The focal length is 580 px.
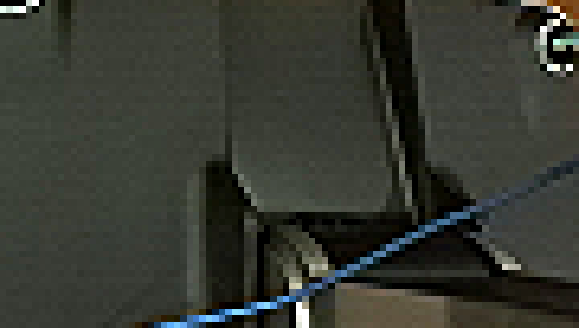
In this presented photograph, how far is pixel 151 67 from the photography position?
0.435 m

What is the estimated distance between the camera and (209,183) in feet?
1.416

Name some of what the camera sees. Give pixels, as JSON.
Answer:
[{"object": "thin blue cable", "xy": [421, 228]}]

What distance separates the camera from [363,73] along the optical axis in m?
0.581

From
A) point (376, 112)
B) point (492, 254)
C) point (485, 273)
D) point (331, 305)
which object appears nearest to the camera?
point (331, 305)

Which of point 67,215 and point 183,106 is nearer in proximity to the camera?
point 67,215

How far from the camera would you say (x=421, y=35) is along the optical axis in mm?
580

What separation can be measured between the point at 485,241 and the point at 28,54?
42.4 centimetres

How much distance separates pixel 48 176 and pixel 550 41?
1.708 feet

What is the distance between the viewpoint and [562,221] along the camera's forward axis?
62.7cm

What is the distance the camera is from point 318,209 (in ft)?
1.677

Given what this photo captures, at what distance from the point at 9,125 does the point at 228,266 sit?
0.181m

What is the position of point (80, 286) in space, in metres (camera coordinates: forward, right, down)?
(0.381, -0.140, 0.083)

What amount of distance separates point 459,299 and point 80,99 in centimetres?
27.7

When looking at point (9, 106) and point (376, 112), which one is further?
point (376, 112)

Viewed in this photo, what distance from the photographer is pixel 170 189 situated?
16.60 inches

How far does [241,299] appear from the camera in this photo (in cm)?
39.5

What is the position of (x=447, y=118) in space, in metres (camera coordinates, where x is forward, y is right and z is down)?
(0.574, 0.143, -0.043)
